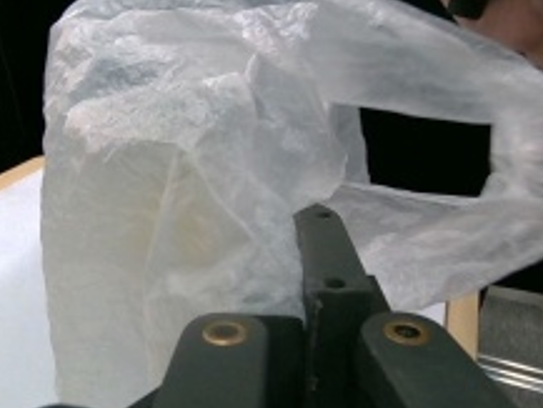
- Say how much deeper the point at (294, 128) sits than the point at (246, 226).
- 2.3 cm
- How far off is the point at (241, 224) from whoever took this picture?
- 10.2 cm
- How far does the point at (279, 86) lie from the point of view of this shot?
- 12.4 cm
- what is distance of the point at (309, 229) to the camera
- 10.6 cm
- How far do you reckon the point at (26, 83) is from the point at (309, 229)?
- 156.6 cm
